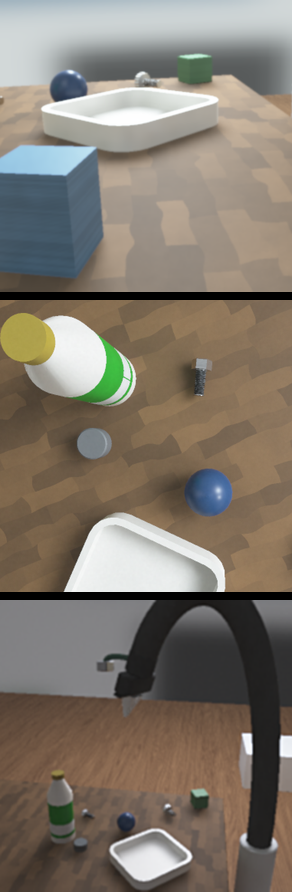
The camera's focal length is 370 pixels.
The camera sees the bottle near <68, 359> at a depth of 27.2 cm.
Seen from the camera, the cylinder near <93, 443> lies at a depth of 40.9 cm.
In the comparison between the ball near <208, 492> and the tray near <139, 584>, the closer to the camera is the ball.
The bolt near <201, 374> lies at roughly 39.2 cm from the camera.
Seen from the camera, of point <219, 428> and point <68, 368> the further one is point <219, 428>.
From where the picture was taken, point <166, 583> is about 41.7 cm away.
